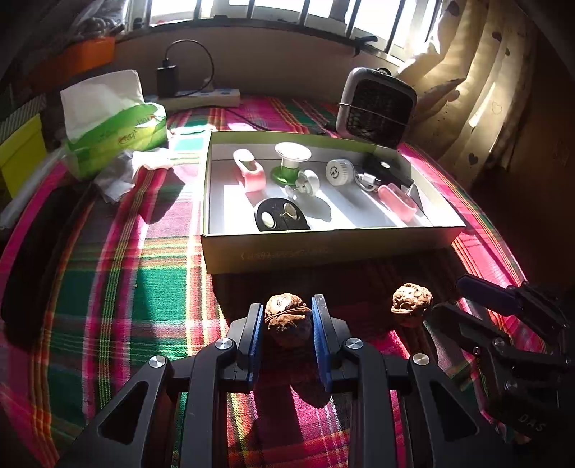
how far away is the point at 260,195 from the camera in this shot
0.192 metres.
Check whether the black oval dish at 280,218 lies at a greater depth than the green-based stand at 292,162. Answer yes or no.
No.
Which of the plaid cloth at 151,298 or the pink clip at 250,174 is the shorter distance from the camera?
The plaid cloth.
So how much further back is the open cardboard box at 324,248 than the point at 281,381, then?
0.036 metres.
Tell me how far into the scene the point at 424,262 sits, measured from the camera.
0.180 metres.
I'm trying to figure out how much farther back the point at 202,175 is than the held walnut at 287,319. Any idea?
0.041 metres.
